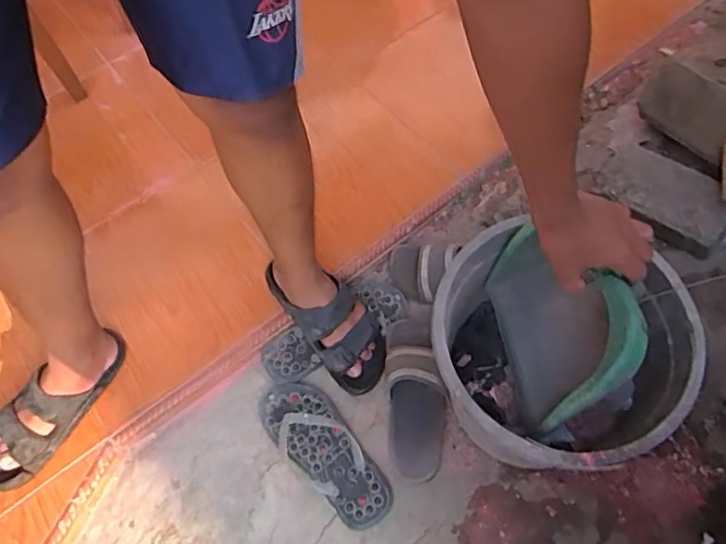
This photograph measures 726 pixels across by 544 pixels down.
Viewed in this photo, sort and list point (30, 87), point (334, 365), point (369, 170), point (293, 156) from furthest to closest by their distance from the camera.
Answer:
point (369, 170) → point (334, 365) → point (293, 156) → point (30, 87)

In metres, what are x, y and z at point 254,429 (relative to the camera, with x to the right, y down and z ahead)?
(-0.183, 0.268, 1.029)

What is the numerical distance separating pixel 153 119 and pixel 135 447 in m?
0.709

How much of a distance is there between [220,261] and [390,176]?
37.8 centimetres

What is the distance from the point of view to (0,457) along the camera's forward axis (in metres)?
0.947

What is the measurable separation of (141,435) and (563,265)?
30.35 inches

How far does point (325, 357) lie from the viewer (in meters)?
1.040

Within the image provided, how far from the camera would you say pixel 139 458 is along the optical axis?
3.371 ft

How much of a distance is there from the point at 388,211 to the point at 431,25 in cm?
85.1

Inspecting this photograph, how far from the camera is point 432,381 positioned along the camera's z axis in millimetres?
988

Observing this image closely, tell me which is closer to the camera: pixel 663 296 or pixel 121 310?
pixel 663 296

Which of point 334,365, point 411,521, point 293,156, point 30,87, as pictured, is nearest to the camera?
point 30,87

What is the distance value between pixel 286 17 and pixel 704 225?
683mm

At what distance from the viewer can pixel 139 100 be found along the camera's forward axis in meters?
1.352

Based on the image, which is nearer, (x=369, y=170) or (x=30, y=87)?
(x=30, y=87)

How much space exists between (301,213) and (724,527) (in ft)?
2.612

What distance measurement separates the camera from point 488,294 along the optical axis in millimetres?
933

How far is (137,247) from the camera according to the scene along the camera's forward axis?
3.855 ft

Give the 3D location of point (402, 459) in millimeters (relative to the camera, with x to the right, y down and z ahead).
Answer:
(63, 295, 942)

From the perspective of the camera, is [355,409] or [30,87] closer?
[30,87]

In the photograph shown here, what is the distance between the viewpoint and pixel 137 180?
1.260 meters

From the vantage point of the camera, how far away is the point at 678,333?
0.757 m

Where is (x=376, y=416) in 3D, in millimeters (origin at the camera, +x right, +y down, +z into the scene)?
(23, 246, 1021)
